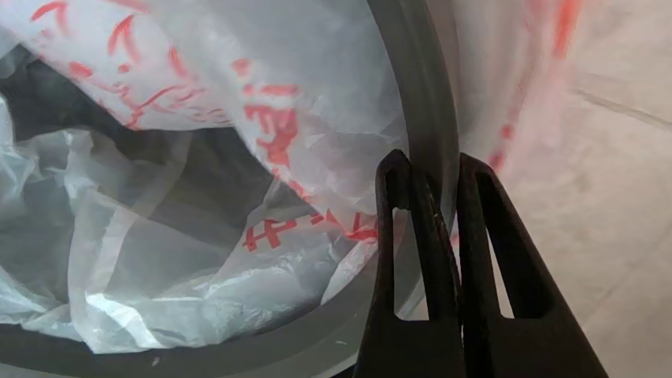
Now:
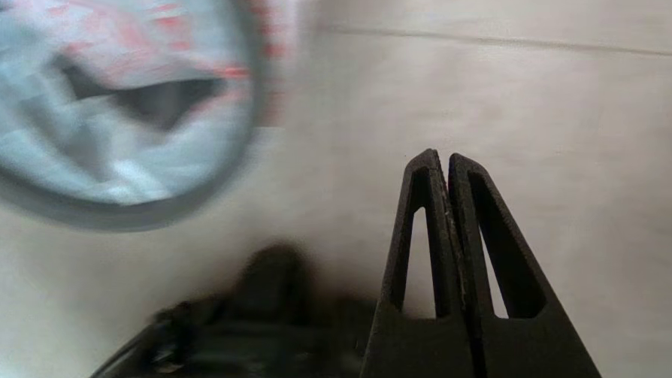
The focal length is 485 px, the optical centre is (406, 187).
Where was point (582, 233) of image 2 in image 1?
[615, 317]
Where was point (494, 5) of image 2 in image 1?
[641, 67]
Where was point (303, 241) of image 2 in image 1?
hidden
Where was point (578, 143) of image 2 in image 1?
[658, 235]
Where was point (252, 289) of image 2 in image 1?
hidden
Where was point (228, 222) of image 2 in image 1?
hidden
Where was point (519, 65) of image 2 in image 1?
[635, 141]
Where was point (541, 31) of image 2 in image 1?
out of view
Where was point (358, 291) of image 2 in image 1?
hidden
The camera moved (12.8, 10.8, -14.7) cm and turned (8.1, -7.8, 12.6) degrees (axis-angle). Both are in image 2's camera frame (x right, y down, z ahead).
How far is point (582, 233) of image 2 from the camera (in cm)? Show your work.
Same point in image 1: (615, 317)
Lens distortion: small
Corrected for the turn = (615, 317) rotated by (-8.1, 7.8, -12.6) degrees = (745, 343)
Shift in x = 745 - 582 = 163 px
Pixels from centre = 745 - 406 = 339 px
Depth = (focal length * move right - pixels from centre * move ahead) / shift = (485 * 12.8 - 339 * (-14.7)) / 163 = (6208 - (-4983.3)) / 163 = 11191.3 / 163 = 68.7 cm
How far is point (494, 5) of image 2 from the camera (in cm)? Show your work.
Same point in image 1: (641, 67)
Lens distortion: small
Corrected for the turn = (641, 67) rotated by (-8.1, 7.8, -12.6) degrees = (692, 74)
Shift in x = 692 - 494 = 198 px
Pixels from centre = 692 - 406 = 286 px
Depth = (focal length * move right - pixels from centre * move ahead) / shift = (485 * 12.8 - 286 * (-14.7)) / 198 = (6208 - (-4204.2)) / 198 = 10412.2 / 198 = 52.6 cm
